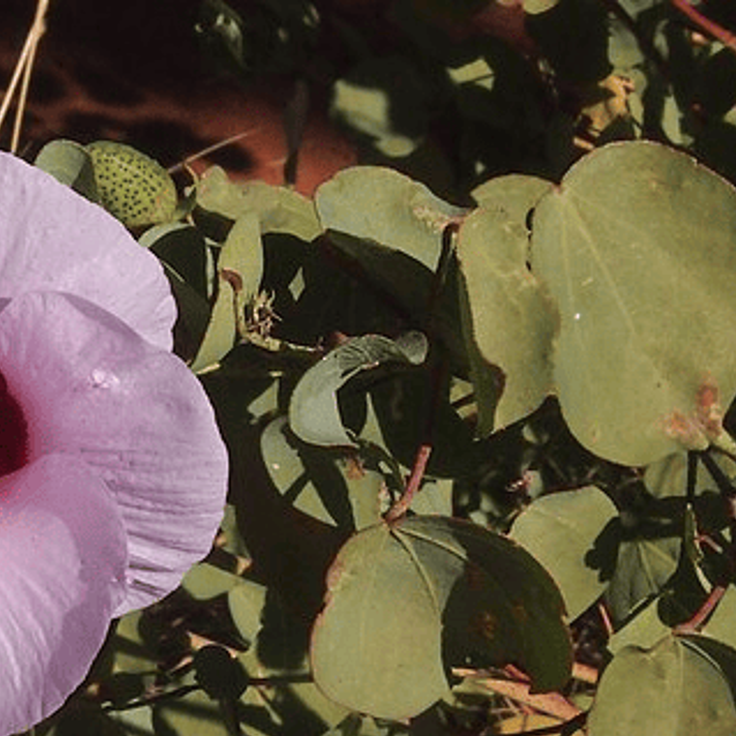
The distance between the lens and the green seed pod is 34.1 centimeters.
